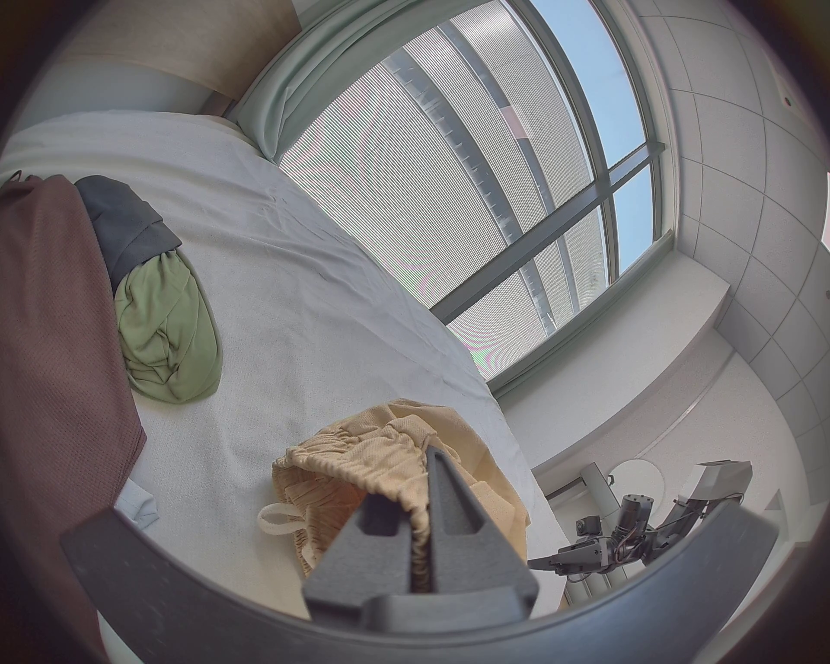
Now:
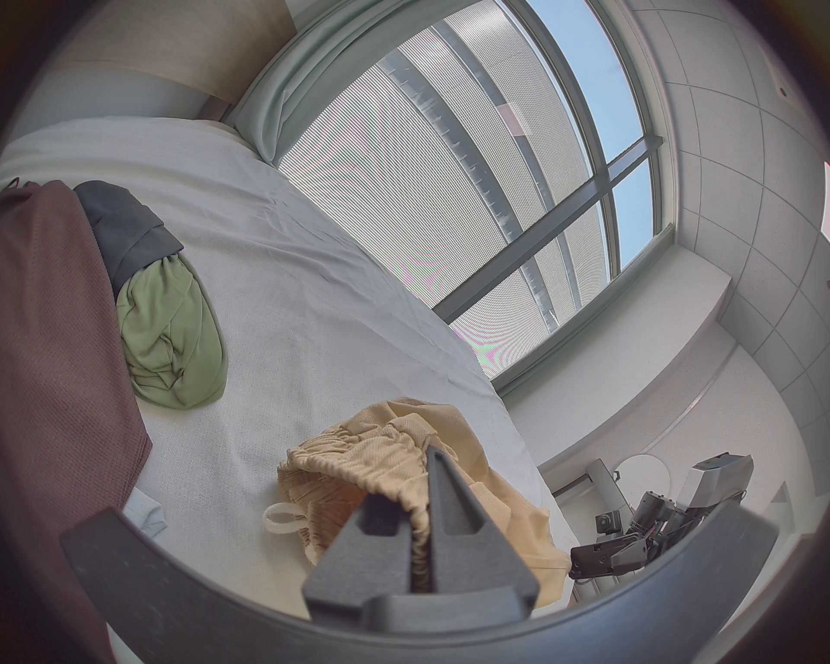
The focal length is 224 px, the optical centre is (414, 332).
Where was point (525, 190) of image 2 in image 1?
[526, 193]
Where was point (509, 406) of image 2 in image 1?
[503, 408]
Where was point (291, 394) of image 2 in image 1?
[284, 391]
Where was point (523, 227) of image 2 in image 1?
[523, 229]
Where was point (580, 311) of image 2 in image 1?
[578, 315]
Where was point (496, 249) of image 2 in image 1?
[495, 251]
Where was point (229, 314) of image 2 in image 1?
[225, 310]
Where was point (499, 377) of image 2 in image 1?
[494, 379]
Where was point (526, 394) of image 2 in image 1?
[521, 396]
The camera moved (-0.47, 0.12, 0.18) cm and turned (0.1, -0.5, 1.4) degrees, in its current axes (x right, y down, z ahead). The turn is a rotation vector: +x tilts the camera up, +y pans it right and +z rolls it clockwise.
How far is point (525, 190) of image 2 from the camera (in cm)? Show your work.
Same point in image 1: (526, 193)
Lens distortion: too large to triangulate
Estimated depth ≈ 118.2 cm
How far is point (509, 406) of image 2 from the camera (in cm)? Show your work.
Same point in image 1: (503, 408)
Lens distortion: small
With the camera's turn undone = (503, 408) rotated by (-0.1, 0.5, -1.4) degrees = (507, 406)
Parallax in x = 507 - 509 = -2 px, too small to triangulate
Estimated depth ≈ 197.5 cm
